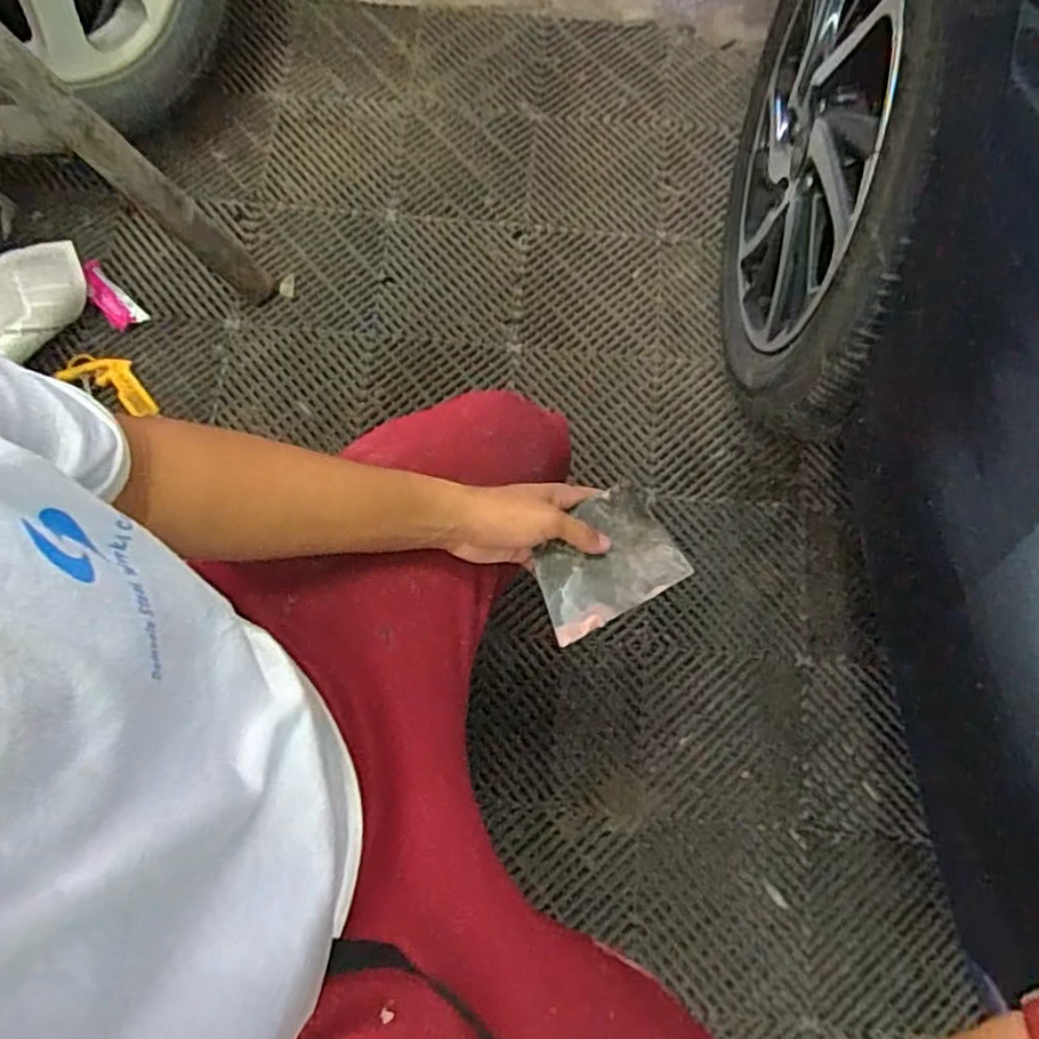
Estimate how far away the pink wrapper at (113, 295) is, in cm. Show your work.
Endpoints: (86, 262), (146, 323)
Actual size ≈ 12.1 cm
Apparent size = √((146 - 86)² + (323 - 262)²) = 86 px
Focal length ≈ 740 px
Distance = focal length · actual size / apparent size = 740 · 12.1 / 86 = 104.1 cm
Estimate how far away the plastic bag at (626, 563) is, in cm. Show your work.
Endpoints: (542, 597), (665, 527)
Actual size ≈ 12.1 cm
Apparent size = √((665 - 542)² + (597 - 527)²) = 142 px
Distance = focal length · actual size / apparent size = 740 · 12.1 / 142 = 63.1 cm
